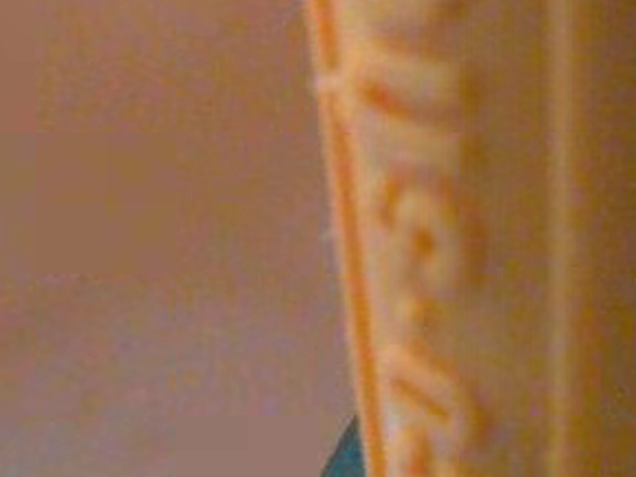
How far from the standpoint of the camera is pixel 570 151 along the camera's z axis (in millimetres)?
48

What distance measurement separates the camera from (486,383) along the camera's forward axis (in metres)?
0.057

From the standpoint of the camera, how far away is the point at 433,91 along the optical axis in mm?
51

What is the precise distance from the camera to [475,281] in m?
0.055

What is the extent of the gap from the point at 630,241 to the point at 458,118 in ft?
0.039

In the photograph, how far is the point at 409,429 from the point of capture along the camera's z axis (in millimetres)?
64

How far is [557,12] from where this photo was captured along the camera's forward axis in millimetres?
44

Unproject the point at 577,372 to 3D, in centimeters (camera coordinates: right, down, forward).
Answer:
(1.6, 0.8, 5.3)

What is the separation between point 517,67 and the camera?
0.047m

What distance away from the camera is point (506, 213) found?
5.1cm

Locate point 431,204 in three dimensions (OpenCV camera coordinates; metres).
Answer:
(0.007, -0.002, 0.055)

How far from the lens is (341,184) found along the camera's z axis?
6.1 centimetres

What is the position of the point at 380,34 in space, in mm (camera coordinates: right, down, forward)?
(4, -12, 52)
